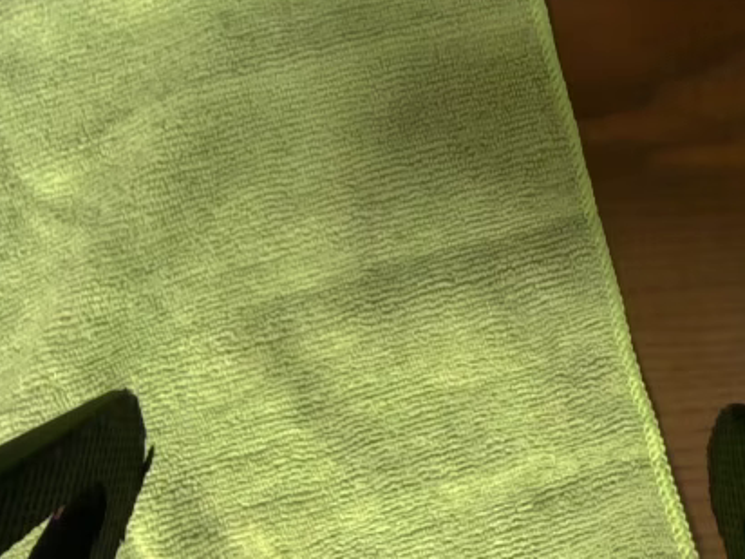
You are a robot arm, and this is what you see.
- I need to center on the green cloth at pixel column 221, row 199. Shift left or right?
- Left.
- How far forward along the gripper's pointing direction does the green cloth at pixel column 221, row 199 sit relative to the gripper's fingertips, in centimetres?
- 8.2 centimetres.
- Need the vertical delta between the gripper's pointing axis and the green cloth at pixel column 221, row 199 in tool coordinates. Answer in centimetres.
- 1.0 centimetres up.
